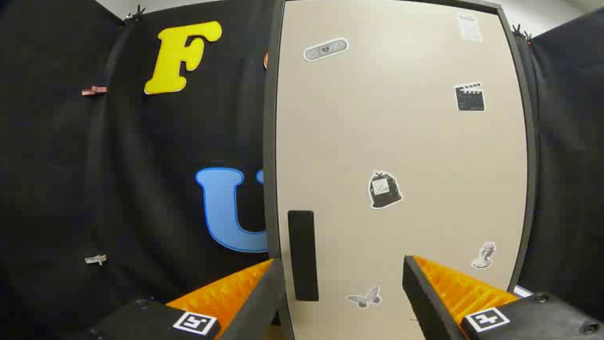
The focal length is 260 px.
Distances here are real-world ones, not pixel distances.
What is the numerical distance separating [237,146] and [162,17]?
2.246ft

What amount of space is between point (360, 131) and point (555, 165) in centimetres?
93.5

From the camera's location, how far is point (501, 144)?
241mm

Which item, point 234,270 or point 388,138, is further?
point 234,270

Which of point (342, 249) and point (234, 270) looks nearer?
point (342, 249)

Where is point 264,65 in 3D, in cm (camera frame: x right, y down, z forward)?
(-12.4, -35.4, 71.7)

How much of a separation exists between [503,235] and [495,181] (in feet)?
0.275

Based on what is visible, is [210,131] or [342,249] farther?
[210,131]

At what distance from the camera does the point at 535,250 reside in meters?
0.676

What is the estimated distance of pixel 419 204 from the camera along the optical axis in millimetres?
262

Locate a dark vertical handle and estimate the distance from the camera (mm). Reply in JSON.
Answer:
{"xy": [302, 254], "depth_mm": 284}

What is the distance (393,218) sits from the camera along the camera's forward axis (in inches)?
10.53

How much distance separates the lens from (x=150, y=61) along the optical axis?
0.720 m

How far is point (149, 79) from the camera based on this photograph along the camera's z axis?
2.366ft

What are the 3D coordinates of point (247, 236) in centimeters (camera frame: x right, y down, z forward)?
(-16.2, 22.0, 72.1)

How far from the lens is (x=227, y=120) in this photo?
0.724 metres

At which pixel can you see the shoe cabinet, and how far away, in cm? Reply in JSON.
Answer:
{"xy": [401, 189], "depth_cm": 26.6}

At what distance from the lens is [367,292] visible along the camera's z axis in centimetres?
27.4

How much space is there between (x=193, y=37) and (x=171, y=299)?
1.022m
